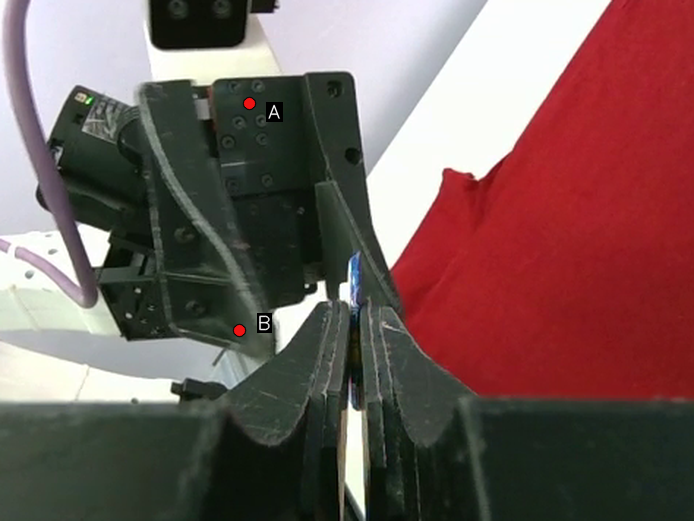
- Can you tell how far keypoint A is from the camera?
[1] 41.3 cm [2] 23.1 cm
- [2]
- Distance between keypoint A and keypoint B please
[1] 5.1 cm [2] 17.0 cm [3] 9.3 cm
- [3]
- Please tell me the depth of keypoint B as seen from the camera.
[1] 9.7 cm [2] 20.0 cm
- [2]
